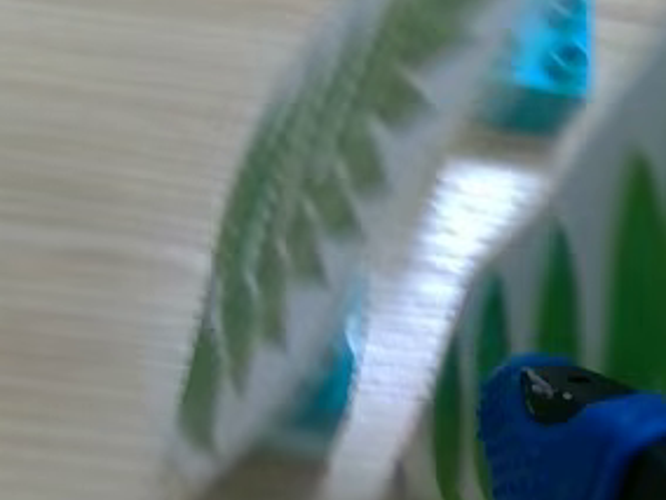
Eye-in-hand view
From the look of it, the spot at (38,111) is 0.245 metres from the camera.
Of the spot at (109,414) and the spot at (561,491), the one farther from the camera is the spot at (109,414).
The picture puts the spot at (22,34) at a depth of 0.256 metres.
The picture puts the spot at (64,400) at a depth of 0.211 metres.
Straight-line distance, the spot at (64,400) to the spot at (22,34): 0.106 metres.
